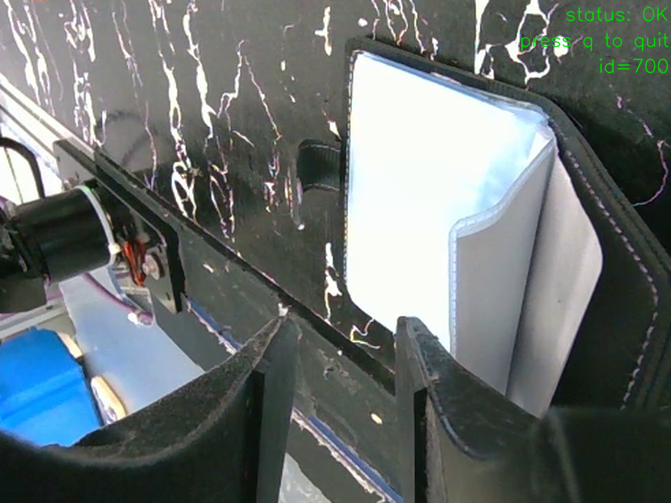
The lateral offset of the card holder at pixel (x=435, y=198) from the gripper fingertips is 2.8 centimeters right.
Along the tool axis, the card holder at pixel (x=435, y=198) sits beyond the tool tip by 4.8 centimeters.
